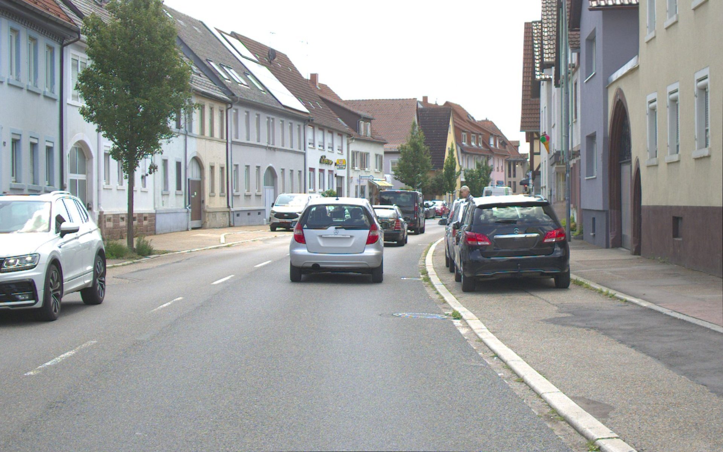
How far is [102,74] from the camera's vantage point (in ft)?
124

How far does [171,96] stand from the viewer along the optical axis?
3708cm

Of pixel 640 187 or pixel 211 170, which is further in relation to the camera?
pixel 211 170

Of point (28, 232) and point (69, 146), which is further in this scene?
point (69, 146)

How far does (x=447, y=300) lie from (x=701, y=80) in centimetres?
710

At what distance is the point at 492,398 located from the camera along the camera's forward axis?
10191mm

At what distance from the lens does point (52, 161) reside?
3863 cm

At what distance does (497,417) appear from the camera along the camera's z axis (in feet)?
30.5

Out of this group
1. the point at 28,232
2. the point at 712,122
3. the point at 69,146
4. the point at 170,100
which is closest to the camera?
the point at 28,232

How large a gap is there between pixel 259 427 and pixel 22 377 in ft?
10.1

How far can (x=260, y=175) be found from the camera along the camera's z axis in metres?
74.1

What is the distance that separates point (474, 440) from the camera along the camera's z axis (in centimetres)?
836

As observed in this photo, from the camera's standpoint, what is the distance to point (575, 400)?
9967 mm

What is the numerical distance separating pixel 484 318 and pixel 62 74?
26485 millimetres

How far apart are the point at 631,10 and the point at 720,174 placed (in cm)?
1339

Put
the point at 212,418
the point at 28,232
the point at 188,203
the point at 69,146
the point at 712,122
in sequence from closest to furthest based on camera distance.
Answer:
1. the point at 212,418
2. the point at 28,232
3. the point at 712,122
4. the point at 69,146
5. the point at 188,203

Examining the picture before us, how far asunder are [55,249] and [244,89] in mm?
53821

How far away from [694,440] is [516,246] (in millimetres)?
12397

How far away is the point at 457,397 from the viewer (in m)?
10.2

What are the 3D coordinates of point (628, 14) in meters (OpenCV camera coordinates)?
(7.18, -5.47, 34.36)

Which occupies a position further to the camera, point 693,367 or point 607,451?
point 693,367

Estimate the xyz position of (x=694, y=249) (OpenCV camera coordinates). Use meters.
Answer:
(6.28, 0.53, 24.17)

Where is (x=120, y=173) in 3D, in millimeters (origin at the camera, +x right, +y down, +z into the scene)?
(-8773, -1761, 47434)
